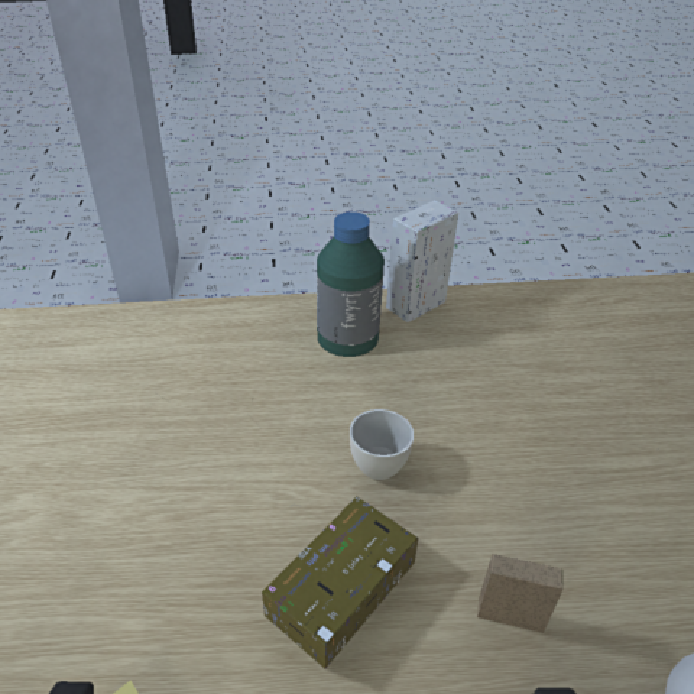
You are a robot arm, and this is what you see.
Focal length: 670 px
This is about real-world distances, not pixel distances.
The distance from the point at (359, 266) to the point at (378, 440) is 14.5 cm.
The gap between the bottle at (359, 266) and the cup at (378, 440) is 10.4 cm.
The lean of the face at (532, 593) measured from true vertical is 0°.
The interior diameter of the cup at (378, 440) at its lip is 4.4 cm.
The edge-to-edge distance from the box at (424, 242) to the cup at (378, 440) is 15.8 cm.
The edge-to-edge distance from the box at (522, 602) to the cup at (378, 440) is 10.1 cm.
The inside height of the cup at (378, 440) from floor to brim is 3.4 cm.
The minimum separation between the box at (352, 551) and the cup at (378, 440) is 3.3 cm.
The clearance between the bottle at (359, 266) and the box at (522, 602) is 24.9 cm.
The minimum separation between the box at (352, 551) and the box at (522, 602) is 4.6 cm.
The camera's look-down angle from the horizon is 41°.
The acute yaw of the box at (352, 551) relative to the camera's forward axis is 37°.
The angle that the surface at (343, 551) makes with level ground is 0°.
